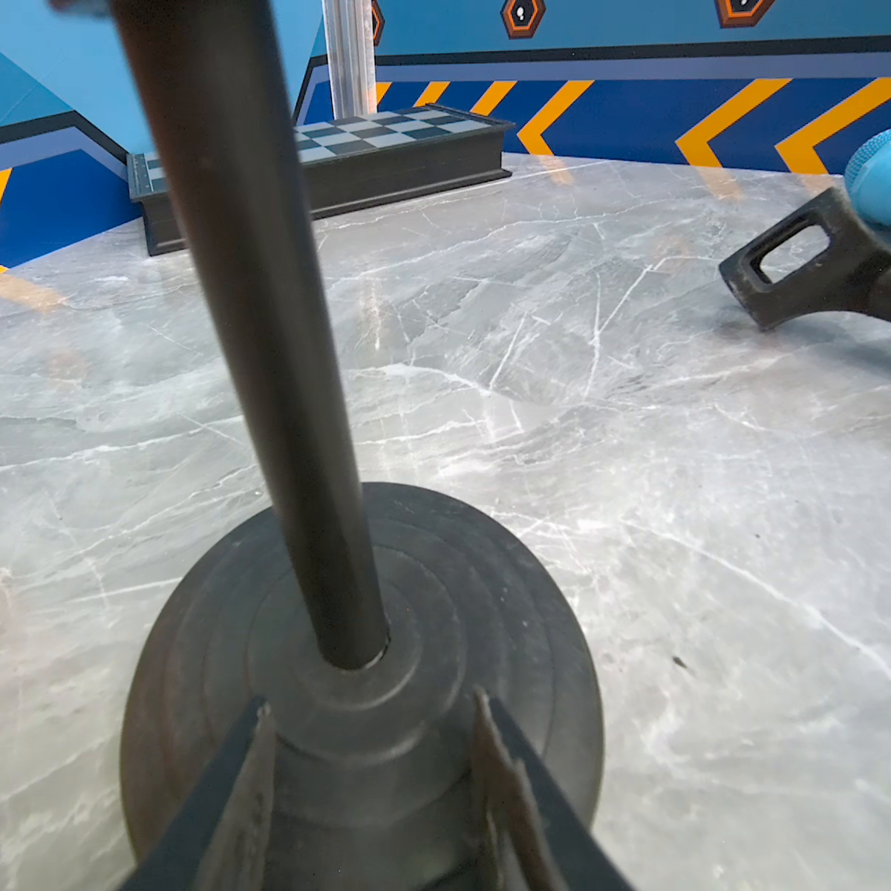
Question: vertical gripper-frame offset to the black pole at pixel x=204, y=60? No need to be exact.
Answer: Up by 96 millimeters.

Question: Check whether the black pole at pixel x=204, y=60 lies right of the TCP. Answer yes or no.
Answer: No.

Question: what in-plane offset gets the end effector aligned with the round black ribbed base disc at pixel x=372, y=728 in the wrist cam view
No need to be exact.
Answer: Left by 1 millimeter; down by 4 millimeters.

